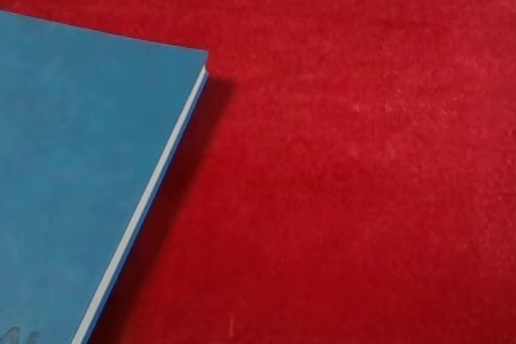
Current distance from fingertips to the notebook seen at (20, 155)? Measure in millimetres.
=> 331
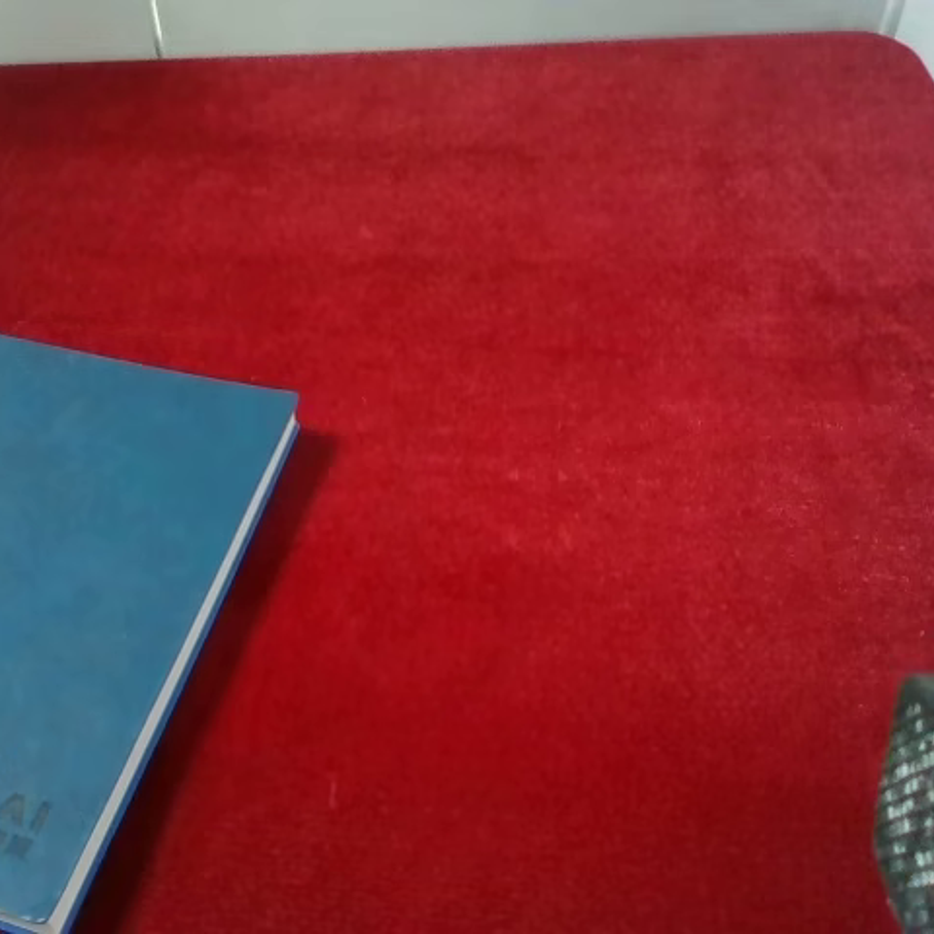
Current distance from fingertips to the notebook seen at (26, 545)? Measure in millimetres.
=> 330
